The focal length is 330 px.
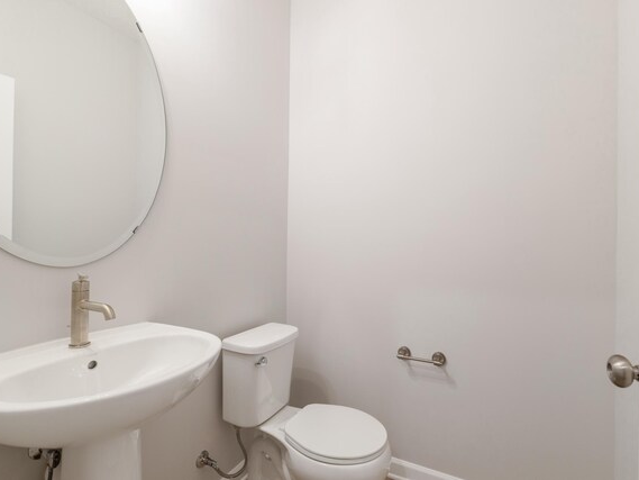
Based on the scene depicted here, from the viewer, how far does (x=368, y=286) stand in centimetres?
167

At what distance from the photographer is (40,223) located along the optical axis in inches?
34.9

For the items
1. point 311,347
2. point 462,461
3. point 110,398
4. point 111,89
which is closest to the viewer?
point 110,398

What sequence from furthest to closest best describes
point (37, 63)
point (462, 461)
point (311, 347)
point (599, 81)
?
point (311, 347) → point (462, 461) → point (599, 81) → point (37, 63)

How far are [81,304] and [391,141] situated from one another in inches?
55.1

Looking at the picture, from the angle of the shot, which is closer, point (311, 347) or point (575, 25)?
point (575, 25)

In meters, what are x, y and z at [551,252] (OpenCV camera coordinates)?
(0.95, 0.05, 1.31)

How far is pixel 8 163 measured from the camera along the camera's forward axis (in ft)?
2.73

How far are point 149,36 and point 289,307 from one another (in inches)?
54.6

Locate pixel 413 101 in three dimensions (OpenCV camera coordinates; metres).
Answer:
(0.45, -0.66, 1.57)

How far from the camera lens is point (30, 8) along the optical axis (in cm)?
87

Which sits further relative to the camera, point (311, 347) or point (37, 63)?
point (311, 347)

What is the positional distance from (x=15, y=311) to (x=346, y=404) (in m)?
1.46

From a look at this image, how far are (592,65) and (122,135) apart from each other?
174 centimetres

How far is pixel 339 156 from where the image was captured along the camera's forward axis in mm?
1751

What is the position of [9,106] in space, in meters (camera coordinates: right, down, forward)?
(-0.77, -0.33, 0.83)

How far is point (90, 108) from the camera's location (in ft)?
3.28

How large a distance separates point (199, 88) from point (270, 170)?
20.8 inches

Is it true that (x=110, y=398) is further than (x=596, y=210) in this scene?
No

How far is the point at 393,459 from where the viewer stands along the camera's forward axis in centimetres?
162

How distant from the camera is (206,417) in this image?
135cm

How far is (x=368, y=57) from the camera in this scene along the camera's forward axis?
5.48 ft

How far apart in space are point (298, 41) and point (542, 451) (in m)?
2.32
